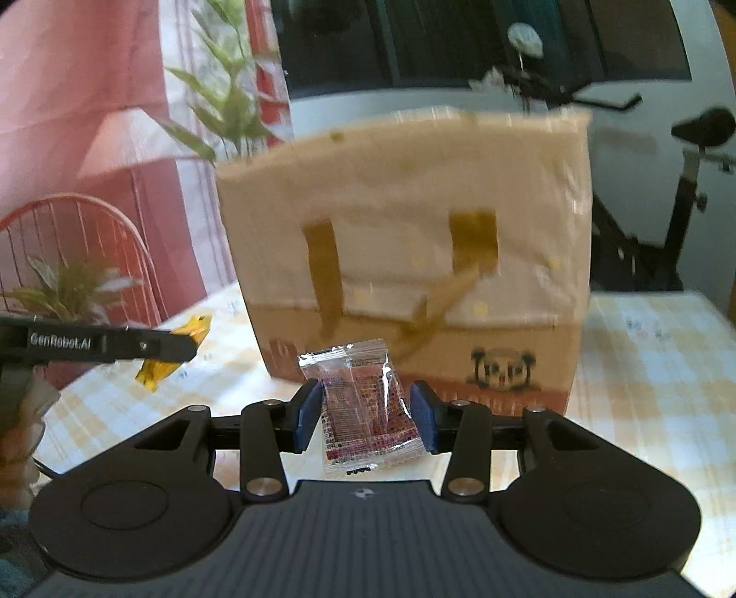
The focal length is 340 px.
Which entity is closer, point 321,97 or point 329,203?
point 329,203

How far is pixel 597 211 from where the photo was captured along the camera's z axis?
94.3 cm

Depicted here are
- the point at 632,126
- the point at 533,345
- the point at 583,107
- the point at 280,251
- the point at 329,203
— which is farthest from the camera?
the point at 583,107

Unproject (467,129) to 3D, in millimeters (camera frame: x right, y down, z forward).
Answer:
(56, -97, 165)

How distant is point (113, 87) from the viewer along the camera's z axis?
1.350ft

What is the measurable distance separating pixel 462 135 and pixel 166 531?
0.20 meters

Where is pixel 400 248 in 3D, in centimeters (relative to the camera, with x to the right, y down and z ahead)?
(2.3, -3.7, 21.6)

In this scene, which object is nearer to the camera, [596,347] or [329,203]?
[329,203]

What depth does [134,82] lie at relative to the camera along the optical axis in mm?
445

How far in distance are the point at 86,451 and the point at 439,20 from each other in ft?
6.36

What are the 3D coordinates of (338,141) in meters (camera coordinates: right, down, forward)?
(-0.017, -0.105, 0.202)

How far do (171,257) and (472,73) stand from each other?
5.096ft

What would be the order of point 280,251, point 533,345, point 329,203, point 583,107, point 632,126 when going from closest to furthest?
1. point 533,345
2. point 329,203
3. point 280,251
4. point 632,126
5. point 583,107

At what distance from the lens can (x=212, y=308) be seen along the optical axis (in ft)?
1.91

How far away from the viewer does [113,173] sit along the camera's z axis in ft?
1.52

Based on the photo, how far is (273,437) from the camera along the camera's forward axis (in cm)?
7.6

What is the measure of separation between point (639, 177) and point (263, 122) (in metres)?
1.30

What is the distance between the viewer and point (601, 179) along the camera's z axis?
109.7 cm

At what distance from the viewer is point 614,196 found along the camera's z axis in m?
1.06

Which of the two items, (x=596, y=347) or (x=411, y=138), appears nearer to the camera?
(x=411, y=138)

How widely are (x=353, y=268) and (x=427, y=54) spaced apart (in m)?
1.56

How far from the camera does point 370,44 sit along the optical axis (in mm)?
1195

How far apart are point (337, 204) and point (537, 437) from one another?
19.2cm
